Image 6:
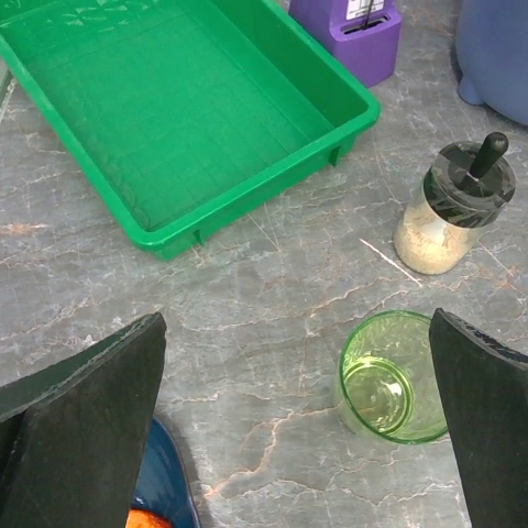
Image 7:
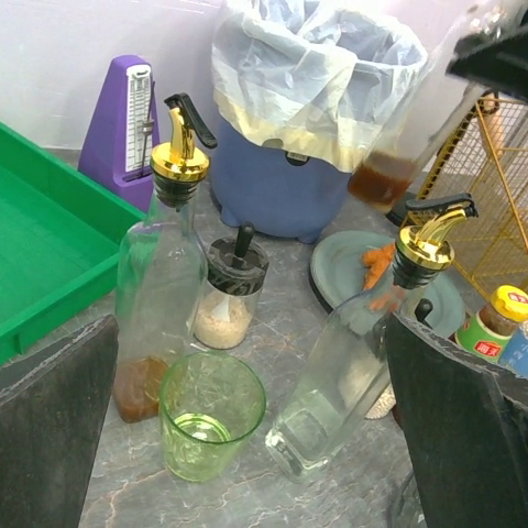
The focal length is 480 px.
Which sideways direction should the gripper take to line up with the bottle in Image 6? right
